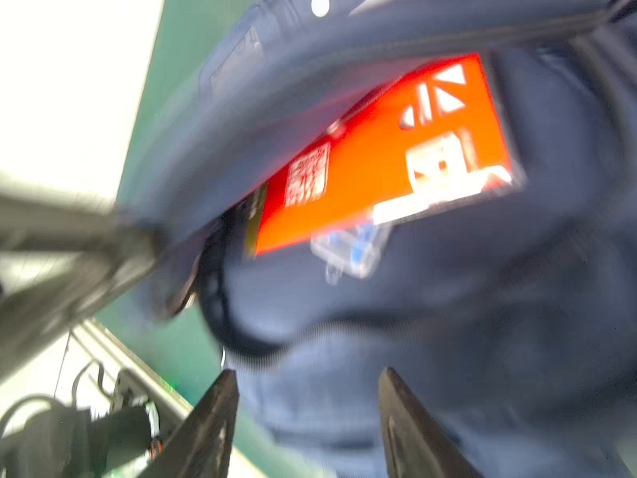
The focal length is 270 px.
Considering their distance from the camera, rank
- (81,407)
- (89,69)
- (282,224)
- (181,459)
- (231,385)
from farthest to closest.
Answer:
(89,69) > (81,407) > (282,224) > (231,385) > (181,459)

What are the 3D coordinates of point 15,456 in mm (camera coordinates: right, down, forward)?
(-278, 186, 232)

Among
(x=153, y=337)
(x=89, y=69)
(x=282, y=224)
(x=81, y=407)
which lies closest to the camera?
(x=282, y=224)

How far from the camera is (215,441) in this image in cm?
7.8

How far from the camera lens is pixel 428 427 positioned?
7.2cm

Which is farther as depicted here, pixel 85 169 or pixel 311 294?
pixel 85 169

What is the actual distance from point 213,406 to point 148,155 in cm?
8.3

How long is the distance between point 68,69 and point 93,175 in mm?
173

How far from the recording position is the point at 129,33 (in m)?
0.496

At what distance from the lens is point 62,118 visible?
0.442 meters

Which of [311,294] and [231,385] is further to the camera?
[311,294]

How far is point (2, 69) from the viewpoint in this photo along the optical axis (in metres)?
0.374

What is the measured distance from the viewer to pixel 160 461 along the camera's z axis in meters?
0.059

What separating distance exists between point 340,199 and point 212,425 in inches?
4.18

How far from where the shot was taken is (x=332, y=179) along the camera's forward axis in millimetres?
149

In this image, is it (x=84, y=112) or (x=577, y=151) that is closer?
(x=577, y=151)

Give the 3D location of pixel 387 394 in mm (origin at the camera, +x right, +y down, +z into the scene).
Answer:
(23, 49, 93)

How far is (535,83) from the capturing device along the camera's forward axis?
0.134 meters

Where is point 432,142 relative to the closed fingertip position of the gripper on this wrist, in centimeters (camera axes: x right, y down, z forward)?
(5.8, -8.9, 2.8)

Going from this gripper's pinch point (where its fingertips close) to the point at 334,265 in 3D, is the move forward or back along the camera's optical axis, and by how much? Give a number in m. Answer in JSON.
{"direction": "forward", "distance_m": 0.067}

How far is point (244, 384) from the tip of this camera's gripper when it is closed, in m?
0.099

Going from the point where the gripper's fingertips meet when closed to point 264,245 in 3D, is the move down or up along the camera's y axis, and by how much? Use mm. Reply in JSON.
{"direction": "up", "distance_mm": 44}

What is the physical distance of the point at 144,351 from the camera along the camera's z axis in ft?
1.312

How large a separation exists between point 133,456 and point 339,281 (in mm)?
366

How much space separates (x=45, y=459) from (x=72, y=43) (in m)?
0.576

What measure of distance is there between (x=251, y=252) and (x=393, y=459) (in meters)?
0.124

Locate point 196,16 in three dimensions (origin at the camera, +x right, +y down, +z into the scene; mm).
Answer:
(-224, -379, 462)
